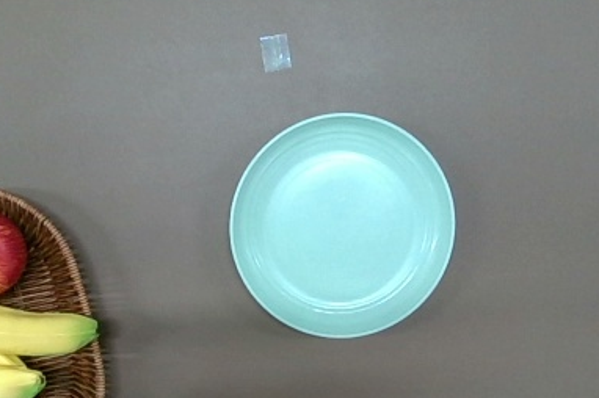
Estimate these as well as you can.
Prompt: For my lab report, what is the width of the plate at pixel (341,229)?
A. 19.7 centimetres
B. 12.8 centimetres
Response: A

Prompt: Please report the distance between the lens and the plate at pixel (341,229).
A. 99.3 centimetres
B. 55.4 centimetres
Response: B

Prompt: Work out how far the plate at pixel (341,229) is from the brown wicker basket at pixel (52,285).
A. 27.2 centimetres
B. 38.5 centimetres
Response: A

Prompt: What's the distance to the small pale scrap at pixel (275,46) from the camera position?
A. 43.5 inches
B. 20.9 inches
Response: B

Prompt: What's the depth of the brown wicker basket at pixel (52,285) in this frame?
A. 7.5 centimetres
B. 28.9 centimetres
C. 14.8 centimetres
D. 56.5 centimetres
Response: D

